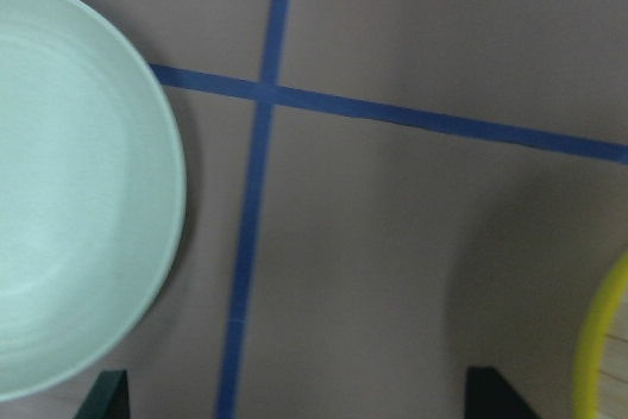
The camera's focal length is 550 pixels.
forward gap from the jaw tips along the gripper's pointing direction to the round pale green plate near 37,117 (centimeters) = 12
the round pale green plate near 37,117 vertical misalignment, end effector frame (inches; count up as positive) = 3
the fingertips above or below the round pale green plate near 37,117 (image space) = below
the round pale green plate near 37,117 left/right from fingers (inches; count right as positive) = -5
